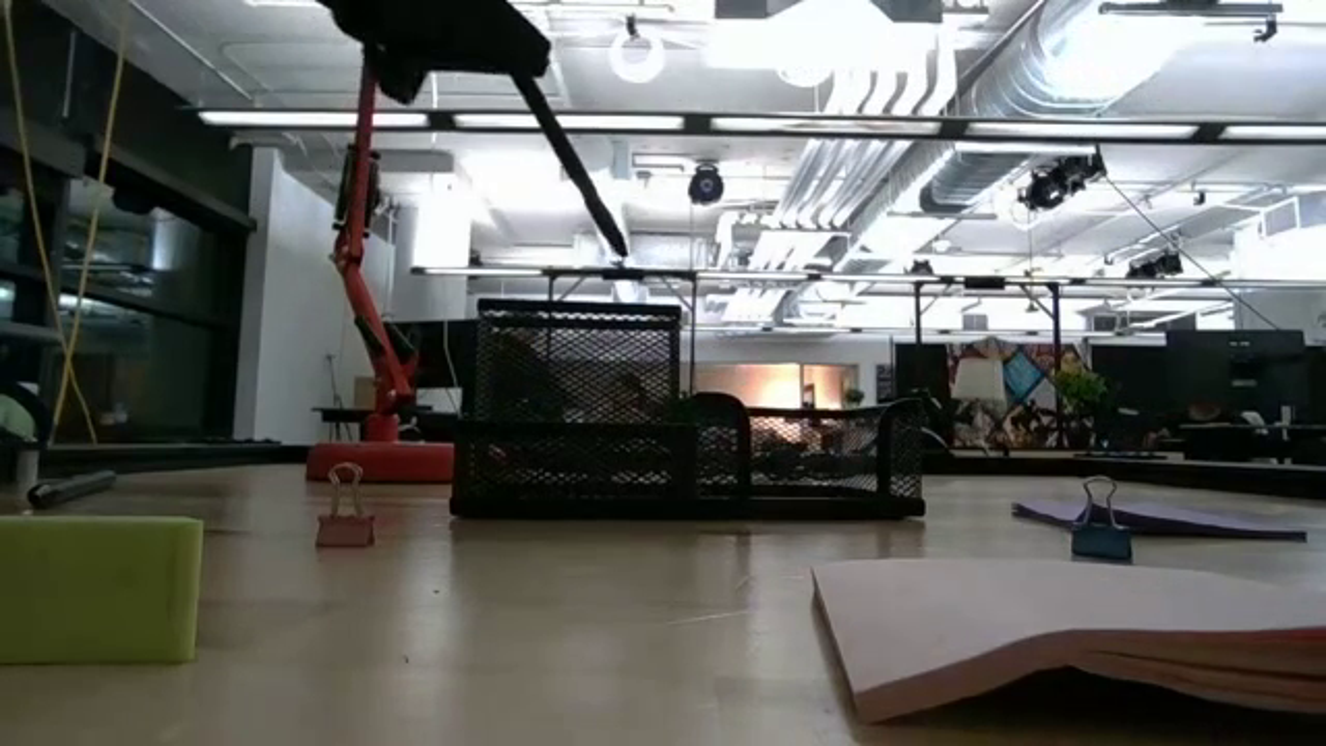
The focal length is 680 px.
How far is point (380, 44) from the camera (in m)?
0.364
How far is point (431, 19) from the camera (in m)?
0.316
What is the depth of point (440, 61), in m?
0.352
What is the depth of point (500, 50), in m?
0.337
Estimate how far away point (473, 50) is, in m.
0.349
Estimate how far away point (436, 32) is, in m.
0.323
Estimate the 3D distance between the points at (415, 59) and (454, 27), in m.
0.043
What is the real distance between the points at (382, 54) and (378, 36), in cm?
3.4
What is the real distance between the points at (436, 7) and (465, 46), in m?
0.022
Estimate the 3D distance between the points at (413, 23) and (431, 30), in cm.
0.9
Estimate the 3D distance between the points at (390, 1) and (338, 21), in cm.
6.4
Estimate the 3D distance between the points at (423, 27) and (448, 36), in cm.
1.2
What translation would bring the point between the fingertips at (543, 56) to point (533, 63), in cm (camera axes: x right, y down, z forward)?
-0.6, 0.2, 0.3
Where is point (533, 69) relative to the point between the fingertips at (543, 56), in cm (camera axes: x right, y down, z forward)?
-0.6, 0.5, 0.4
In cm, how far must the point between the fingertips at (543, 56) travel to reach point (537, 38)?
1.1
